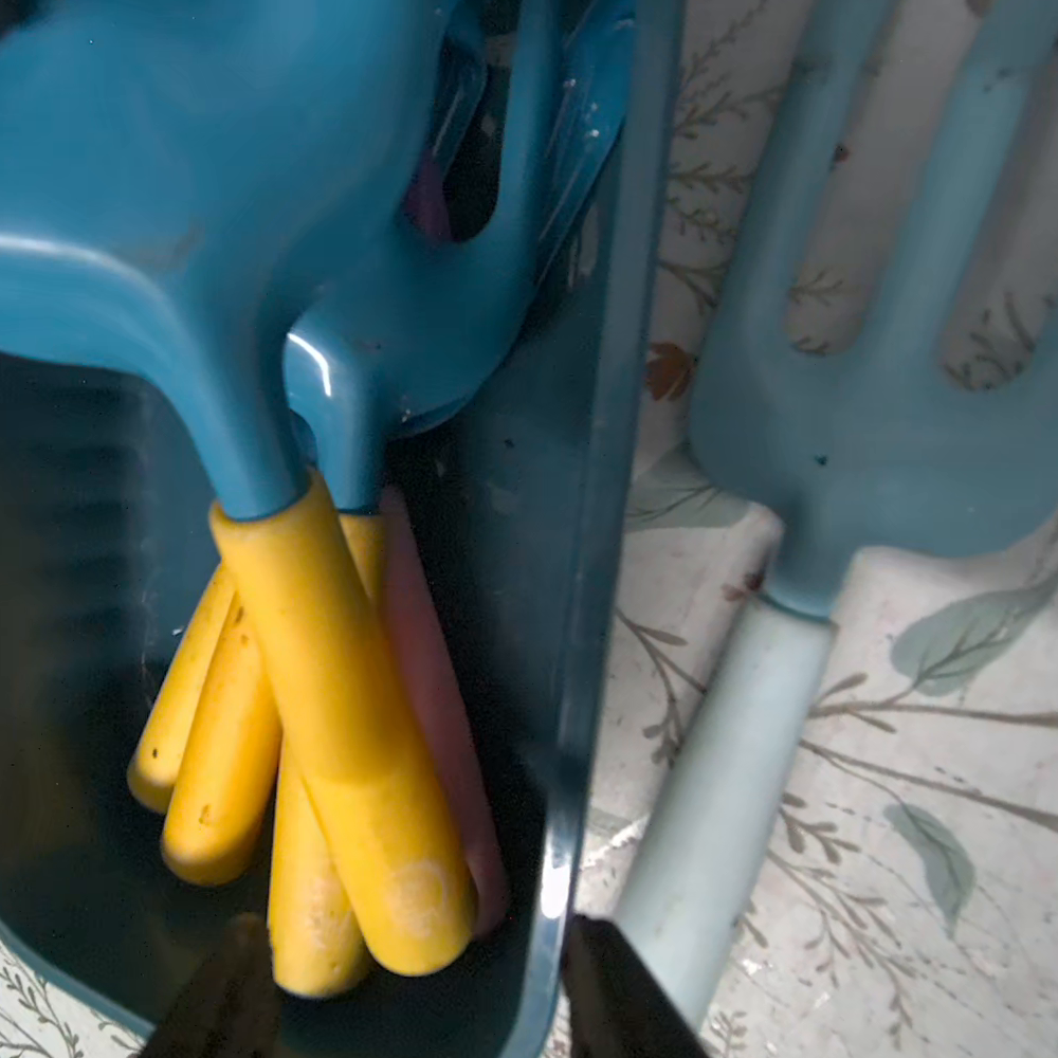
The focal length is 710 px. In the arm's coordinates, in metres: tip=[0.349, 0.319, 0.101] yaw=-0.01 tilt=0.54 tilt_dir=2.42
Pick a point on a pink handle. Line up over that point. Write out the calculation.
Pink handle: pixel (406, 593)
Where the gripper would land: (587, 729)
Offset right in the picture ≈ -0.033 m
Offset up in the picture ≈ 0.035 m
Picture right, in the arm's axes = (cos(yaw), sin(yaw)) = (cos(-0.01), sin(-0.01)) = (1.000, -0.010)
Picture up, in the arm's axes = (-sin(yaw), cos(yaw)) = (0.010, 1.000)
Move = offset right · picture right + offset up · picture up = -0.033 · (1.000, -0.010) + 0.035 · (0.010, 1.000) = (-0.033, 0.035) m
Target = tip + move = (0.349, 0.319) + (-0.033, 0.035) = (0.316, 0.354) m
Length of the move = √((-0.033)² + 0.035²) = 0.048 m
Lined up before moving (within 0.02 m)? 0.048 ≥ 0.02, so no
